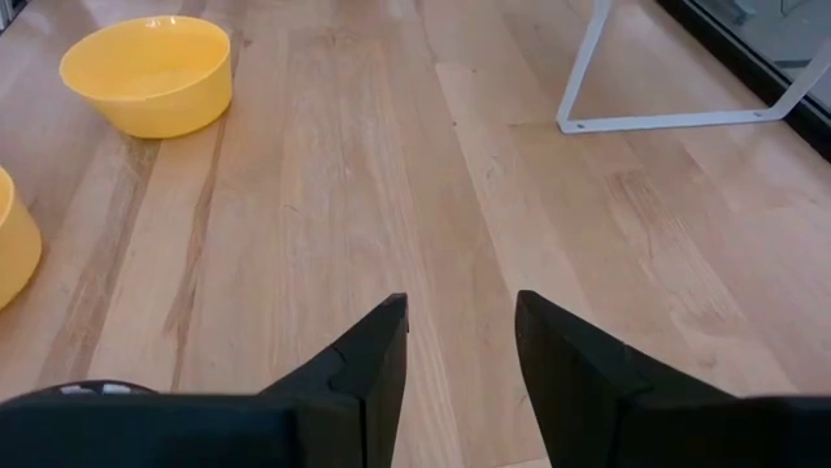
Robot self-check: advance 100 millimetres in gripper direction; still short of the yellow bowl at column 148, row 66? Format: JSON
=> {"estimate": true}
State whether the yellow bowl at column 148, row 66 appears left or right of the gripper. Format: JSON
=> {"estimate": "left"}
To aim at the yellow bowl at column 148, row 66, must I shift up or down in what my camera sees? Format: JSON
=> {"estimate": "up"}
